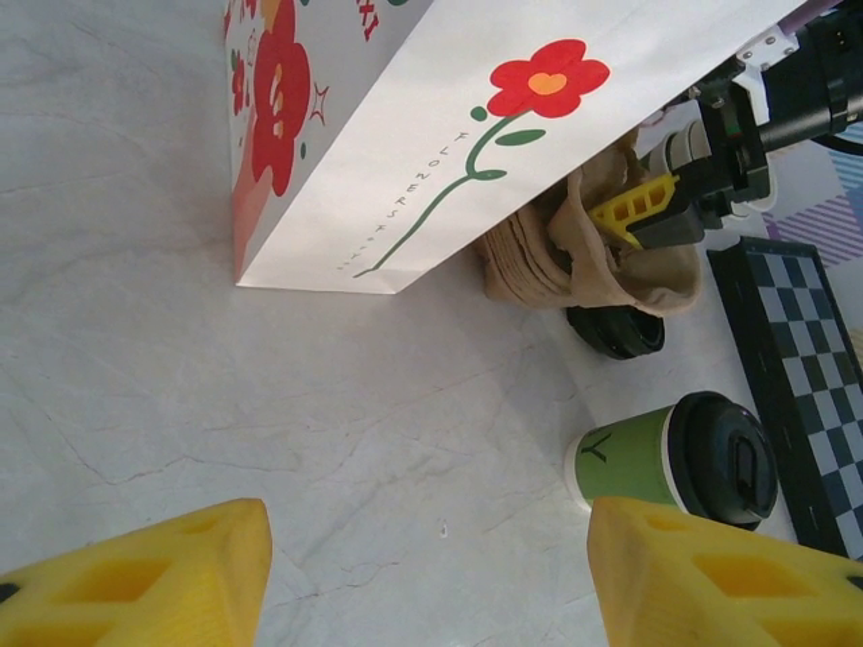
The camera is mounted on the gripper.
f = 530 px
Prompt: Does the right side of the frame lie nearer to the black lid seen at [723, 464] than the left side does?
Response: yes

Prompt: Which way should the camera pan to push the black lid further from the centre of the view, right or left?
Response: left

